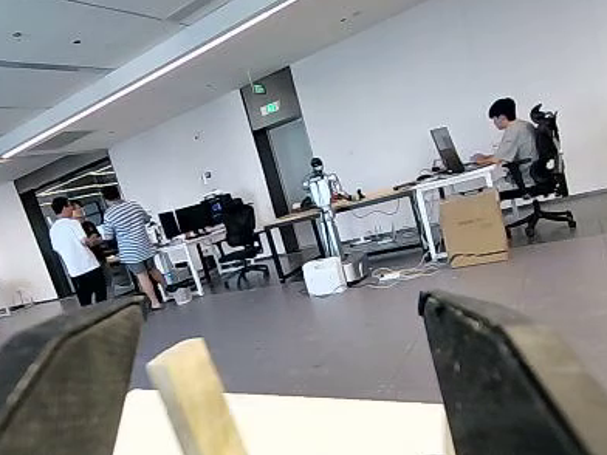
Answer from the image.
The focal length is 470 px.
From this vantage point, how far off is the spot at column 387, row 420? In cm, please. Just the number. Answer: 47.4
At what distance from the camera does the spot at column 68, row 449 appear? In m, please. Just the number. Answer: 0.066
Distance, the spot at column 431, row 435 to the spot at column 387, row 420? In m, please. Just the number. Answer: 0.055
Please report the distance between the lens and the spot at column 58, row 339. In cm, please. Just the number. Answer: 6.8
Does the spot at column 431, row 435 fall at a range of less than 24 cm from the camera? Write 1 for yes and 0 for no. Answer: 0
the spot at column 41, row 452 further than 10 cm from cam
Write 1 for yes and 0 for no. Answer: 0
